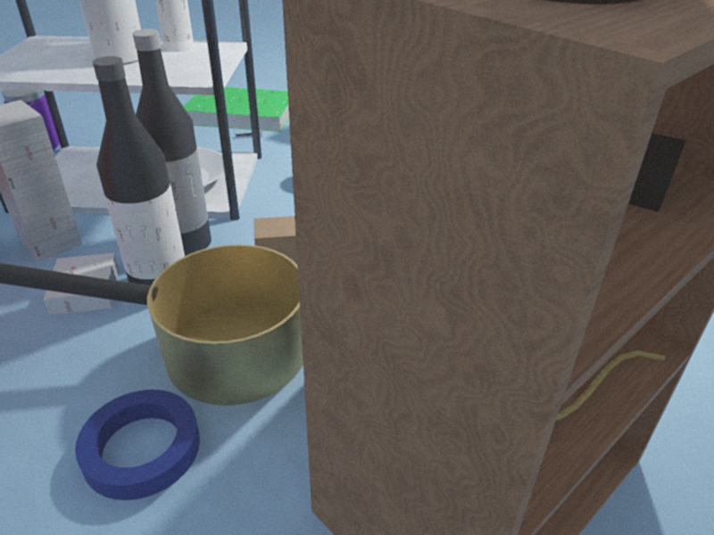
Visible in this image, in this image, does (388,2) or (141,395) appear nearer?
(388,2)

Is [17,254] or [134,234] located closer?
[134,234]

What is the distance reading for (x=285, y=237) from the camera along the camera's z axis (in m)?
0.796

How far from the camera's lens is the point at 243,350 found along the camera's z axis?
1.959ft

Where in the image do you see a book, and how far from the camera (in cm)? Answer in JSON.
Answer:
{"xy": [239, 109], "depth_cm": 121.1}

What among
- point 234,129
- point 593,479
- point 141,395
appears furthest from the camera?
point 234,129

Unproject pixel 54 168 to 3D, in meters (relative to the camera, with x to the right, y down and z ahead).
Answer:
(-0.406, -0.134, 0.802)

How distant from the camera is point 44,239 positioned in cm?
83.6

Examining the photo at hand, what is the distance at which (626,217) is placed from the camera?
0.384 metres

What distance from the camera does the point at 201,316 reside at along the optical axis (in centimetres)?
75.0

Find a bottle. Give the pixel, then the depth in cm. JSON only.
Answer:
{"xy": [135, 182], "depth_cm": 67.2}

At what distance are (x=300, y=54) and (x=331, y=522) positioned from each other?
1.313ft

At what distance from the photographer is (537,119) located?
0.208 meters

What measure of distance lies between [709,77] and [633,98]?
27.9cm

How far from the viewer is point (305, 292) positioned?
385 mm

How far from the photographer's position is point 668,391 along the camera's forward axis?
525 mm

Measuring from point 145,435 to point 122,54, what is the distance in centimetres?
56.1

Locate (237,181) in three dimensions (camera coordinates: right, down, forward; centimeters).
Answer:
(-20.2, -14.6, 101.4)

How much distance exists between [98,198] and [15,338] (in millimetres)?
312
